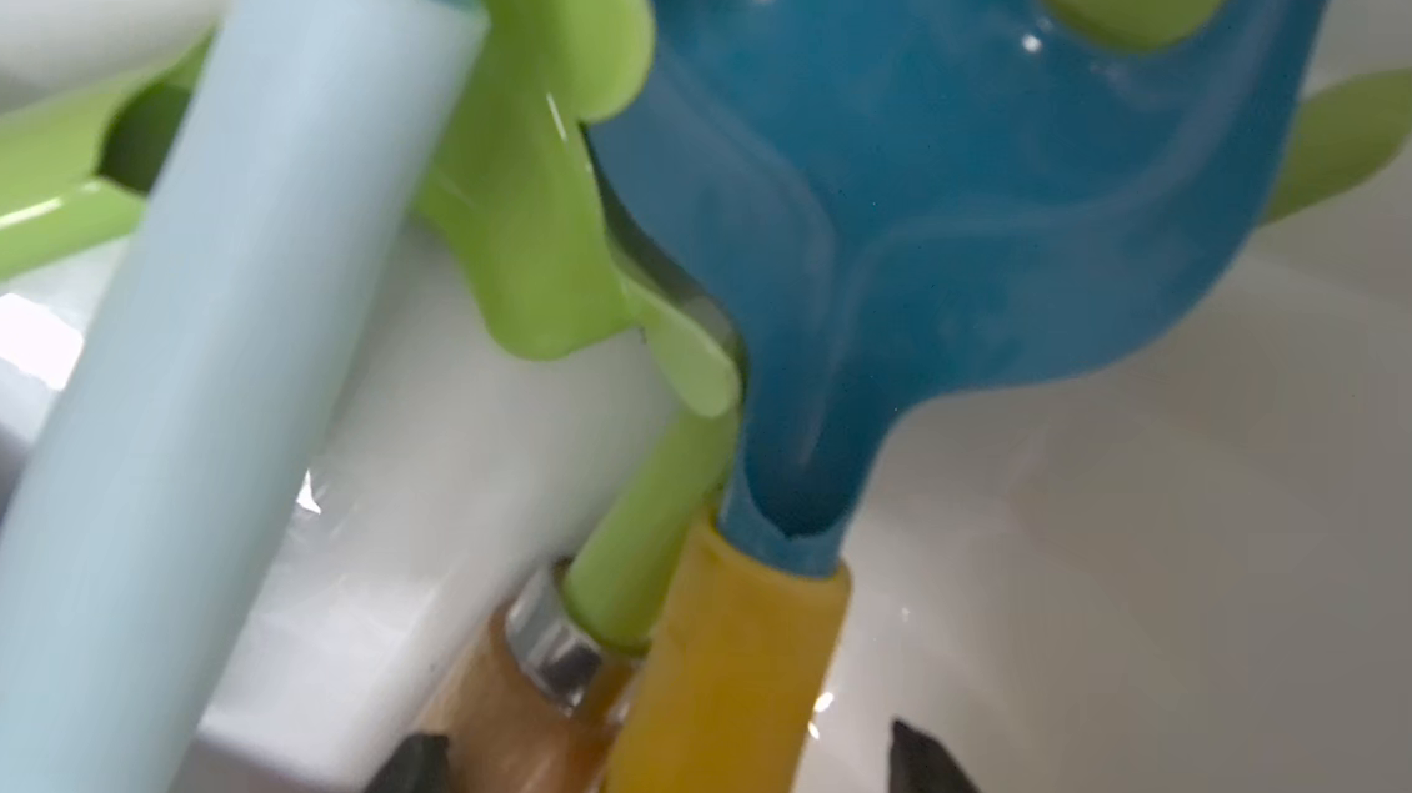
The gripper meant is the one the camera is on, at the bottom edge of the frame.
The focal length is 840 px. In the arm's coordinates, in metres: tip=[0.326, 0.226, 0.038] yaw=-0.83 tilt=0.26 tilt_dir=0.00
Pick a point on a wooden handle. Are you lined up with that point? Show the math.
Wooden handle: at (526, 754)
Going straight down, the gripper lands at: (666, 769)
Gap right in the image ≈ -0.015 m
Gap up in the image ≈ -0.002 m
Image right, in the arm's axes = (cos(yaw), sin(yaw)) = (cos(-0.83), sin(-0.83)) = (0.675, -0.738)
Image up, in the arm's axes = (-sin(yaw), cos(yaw)) = (0.738, 0.675)
Move = gap right · image right + gap up · image up = -0.015 · (0.675, -0.738) + (-0.002) · (0.738, 0.675) = (-0.012, 0.010) m
Target = tip + move = (0.326, 0.226) + (-0.012, 0.010) = (0.314, 0.236) m
Length of the move = √((-0.012)² + 0.010²) = 0.016 m
Lined up (within 0.02 m)? 0.016 < 0.02, so yes
